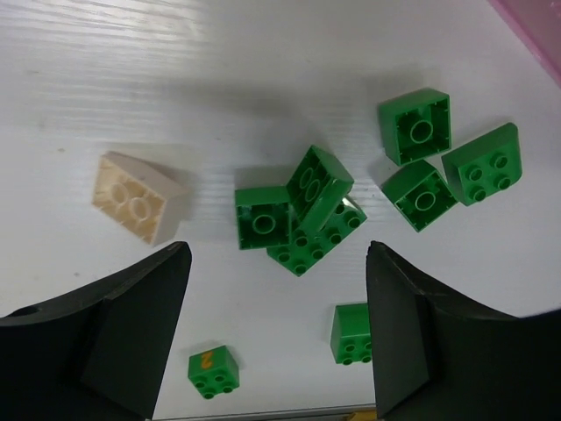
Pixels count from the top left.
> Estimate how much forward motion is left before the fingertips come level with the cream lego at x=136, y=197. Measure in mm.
39 millimetres
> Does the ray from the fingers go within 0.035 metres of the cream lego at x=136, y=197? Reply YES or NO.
NO
